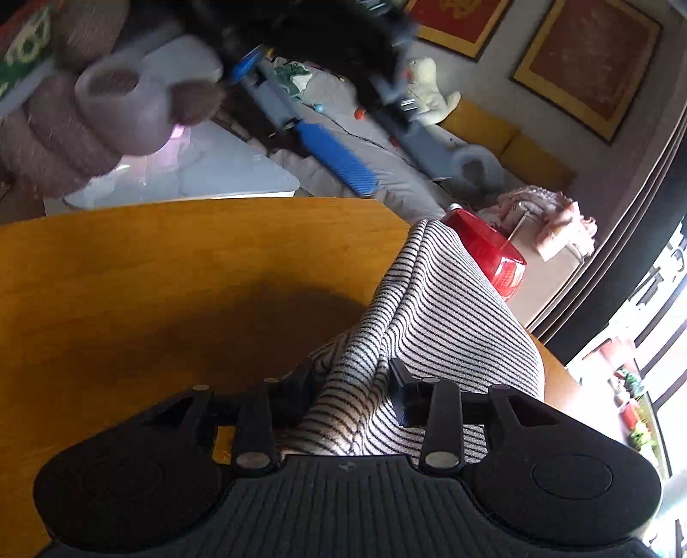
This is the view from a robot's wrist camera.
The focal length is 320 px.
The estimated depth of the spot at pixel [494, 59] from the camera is 1.36 metres.
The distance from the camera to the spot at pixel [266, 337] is 0.21 metres.
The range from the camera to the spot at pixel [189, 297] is 0.21 metres.
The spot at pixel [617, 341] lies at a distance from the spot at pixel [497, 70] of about 2.83 metres.
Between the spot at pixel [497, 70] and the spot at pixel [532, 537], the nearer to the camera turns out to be the spot at pixel [532, 537].
